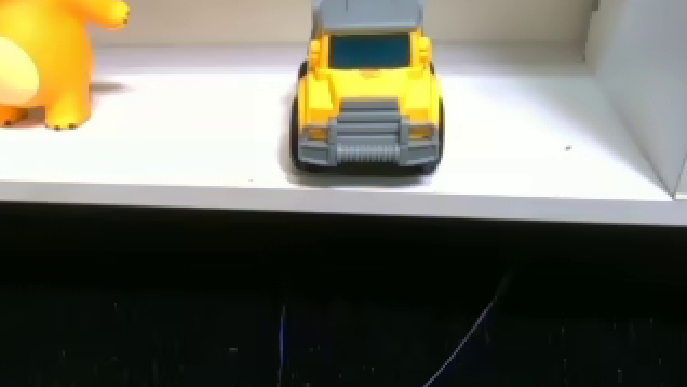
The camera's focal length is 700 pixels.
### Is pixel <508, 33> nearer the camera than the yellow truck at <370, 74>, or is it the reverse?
Closer: the yellow truck at <370, 74>

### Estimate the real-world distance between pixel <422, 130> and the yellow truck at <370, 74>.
3.0 centimeters

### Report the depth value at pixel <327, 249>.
Depth: 42.2 centimeters.

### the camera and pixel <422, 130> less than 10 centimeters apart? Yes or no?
No.

